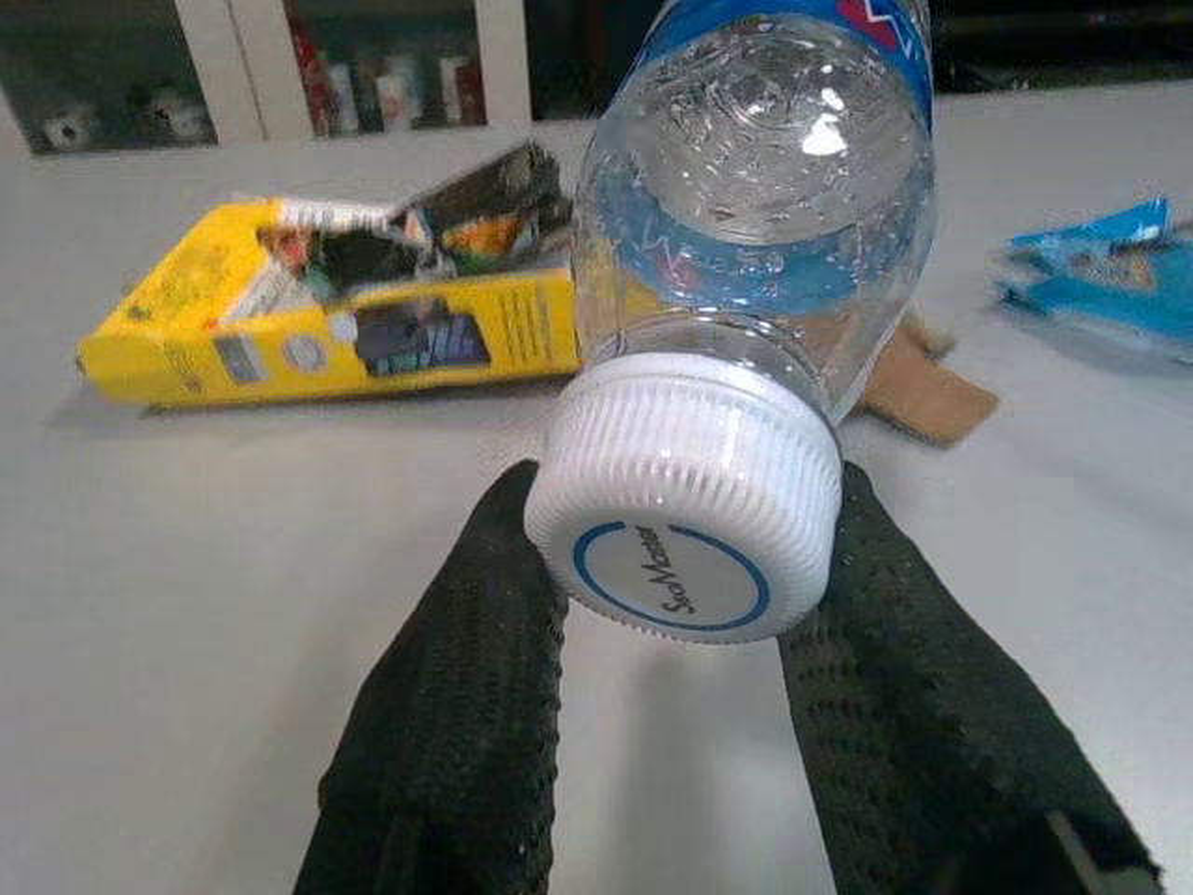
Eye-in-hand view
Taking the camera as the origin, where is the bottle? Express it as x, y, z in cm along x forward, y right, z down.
(9.8, 2.0, -3.1)
